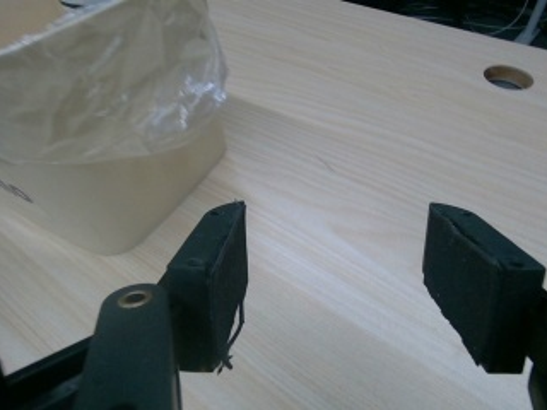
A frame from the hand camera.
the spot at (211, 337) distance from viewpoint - 0.07 m
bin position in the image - (113, 197)
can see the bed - false
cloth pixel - no cloth in view
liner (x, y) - (96, 84)
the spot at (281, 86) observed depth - 0.38 m
